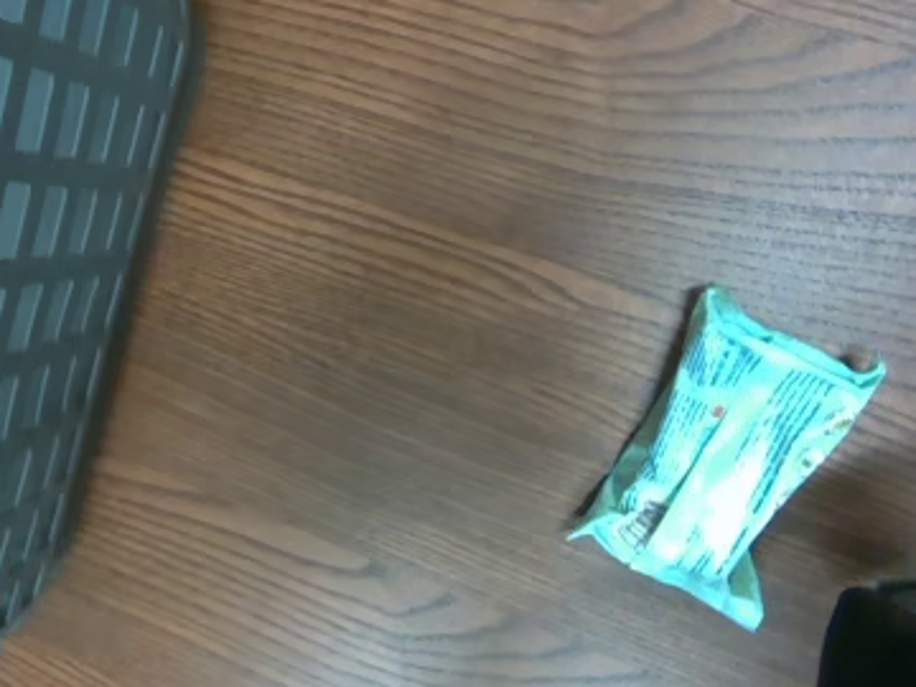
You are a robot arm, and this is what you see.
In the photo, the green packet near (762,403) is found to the right of the gripper.
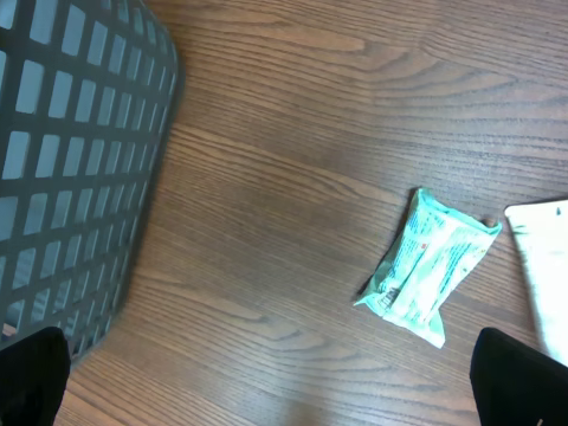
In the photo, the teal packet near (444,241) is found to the right of the gripper.
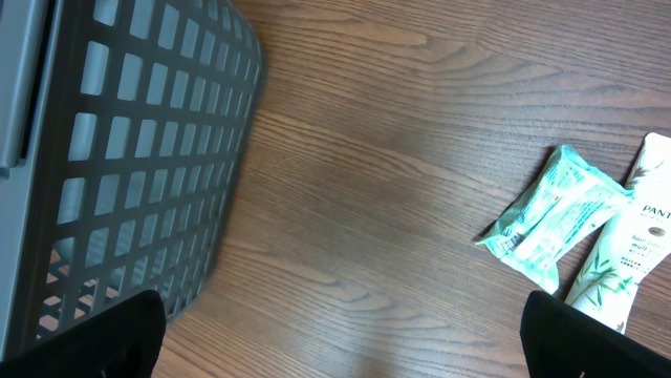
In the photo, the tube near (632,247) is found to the right of the gripper.
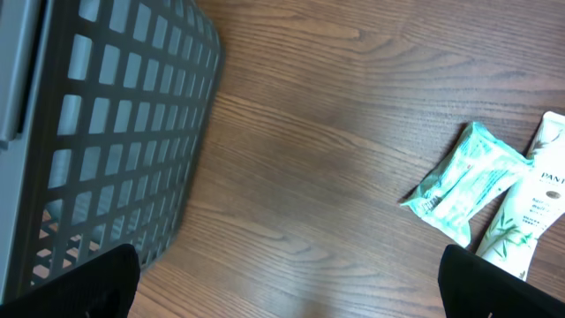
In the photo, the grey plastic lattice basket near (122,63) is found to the left of the gripper.
